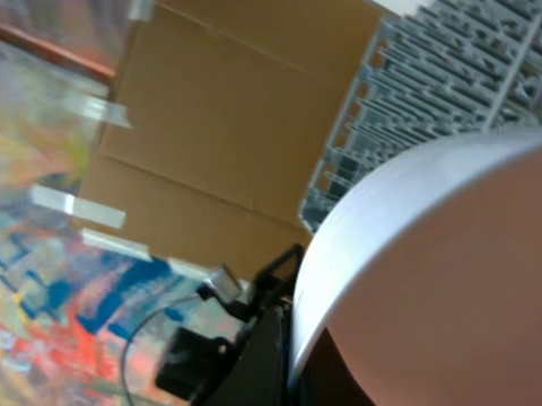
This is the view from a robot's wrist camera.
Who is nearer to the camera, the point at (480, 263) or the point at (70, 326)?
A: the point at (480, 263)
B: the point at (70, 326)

A

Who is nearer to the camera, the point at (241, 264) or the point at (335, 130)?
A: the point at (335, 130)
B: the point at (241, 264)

A

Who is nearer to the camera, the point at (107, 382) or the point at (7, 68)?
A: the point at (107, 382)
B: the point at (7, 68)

B

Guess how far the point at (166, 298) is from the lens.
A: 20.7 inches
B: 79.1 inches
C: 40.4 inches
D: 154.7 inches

C

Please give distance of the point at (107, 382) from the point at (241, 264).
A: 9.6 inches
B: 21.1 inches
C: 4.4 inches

B

